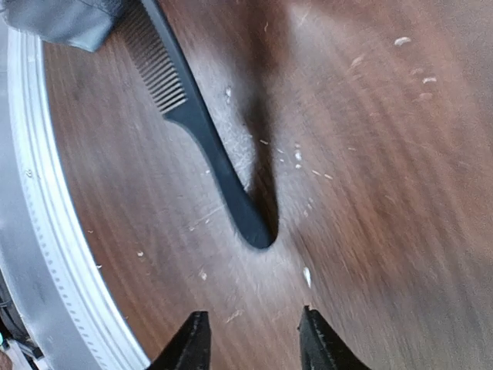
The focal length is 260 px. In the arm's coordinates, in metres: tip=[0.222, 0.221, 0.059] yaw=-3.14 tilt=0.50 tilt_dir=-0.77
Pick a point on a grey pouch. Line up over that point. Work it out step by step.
Grey pouch: at (79, 23)
Going straight down, the gripper lands at: (284, 279)
Gap right in the picture ≈ -0.132 m
Gap up in the picture ≈ 0.167 m
Picture right, in the arm's axes = (cos(yaw), sin(yaw)) = (cos(-3.14), sin(-3.14)) = (-1.000, -0.002)
Picture up, in the arm's axes = (-sin(yaw), cos(yaw)) = (0.002, -1.000)
Move = gap right · picture right + gap up · picture up = -0.132 · (-1.000, -0.002) + 0.167 · (0.002, -1.000) = (0.132, -0.167) m
New position = tip + move = (0.222, 0.221) + (0.132, -0.167) = (0.354, 0.054) m
Distance to move = √(0.132² + (-0.167)²) = 0.213 m
Lined up before moving (within 0.02 m)? 0.213 ≥ 0.02, so no
